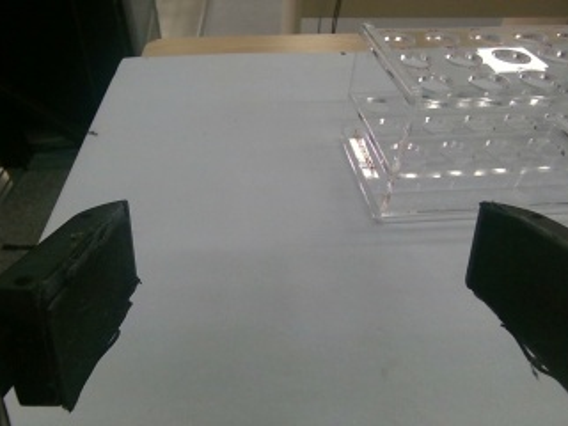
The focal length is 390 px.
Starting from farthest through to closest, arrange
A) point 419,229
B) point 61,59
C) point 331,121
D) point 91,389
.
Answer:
point 61,59 > point 331,121 > point 419,229 > point 91,389

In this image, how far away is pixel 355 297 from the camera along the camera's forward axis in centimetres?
17.2

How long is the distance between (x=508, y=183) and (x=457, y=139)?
49mm

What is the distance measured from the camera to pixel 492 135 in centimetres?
18.1

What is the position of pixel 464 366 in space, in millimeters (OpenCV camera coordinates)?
(69, 59, 152)

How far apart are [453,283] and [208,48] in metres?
0.347

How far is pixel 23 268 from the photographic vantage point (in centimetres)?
6.1

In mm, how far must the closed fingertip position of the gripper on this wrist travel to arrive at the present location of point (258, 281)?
71

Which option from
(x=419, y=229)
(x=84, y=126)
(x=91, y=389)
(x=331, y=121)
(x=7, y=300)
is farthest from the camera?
(x=84, y=126)

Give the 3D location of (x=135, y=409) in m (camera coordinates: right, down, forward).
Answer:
(-0.053, 0.069, 0.133)

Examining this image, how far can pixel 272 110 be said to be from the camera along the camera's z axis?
0.283 meters

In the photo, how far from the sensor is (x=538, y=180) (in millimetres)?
210

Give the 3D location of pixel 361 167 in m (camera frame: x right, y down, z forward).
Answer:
(0.046, -0.027, 0.235)

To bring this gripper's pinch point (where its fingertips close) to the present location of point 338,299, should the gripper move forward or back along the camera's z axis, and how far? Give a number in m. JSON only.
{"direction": "forward", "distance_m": 0.059}

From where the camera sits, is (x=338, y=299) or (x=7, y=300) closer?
(x=7, y=300)

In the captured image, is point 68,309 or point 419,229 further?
point 419,229

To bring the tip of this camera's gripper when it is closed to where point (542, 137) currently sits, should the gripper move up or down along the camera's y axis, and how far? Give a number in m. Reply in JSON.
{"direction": "up", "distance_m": 0.037}

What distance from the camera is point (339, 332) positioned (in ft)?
0.523

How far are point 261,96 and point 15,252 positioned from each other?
105.0 cm

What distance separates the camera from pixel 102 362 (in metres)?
0.144

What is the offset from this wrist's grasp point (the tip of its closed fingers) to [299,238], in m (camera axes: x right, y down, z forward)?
(0.004, 0.011, 0.084)

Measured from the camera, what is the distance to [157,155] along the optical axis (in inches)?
9.43

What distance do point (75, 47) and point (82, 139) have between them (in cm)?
31.3

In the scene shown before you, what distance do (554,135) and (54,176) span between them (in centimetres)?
141.7

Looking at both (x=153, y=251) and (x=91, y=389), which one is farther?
(x=153, y=251)

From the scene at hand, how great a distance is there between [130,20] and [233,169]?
1261 millimetres

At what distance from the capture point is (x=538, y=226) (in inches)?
3.24
